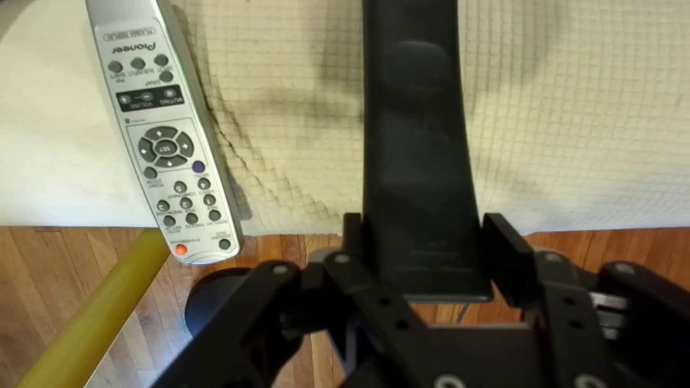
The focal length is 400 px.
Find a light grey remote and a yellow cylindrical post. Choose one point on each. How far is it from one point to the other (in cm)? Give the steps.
Light grey remote: pixel (154, 88), depth ≈ 20.8 cm
Yellow cylindrical post: pixel (66, 365), depth ≈ 45.5 cm
Offset across the image ≈ 33.6 cm
Depth offset = 45.5 - 20.8 = 24.7 cm
Distance = √(offset across the image² + depth offset²) = √(33.6² + 24.7²) = 41.7 cm
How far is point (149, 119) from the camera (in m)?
0.215
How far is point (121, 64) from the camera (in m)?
0.203
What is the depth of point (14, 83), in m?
0.229
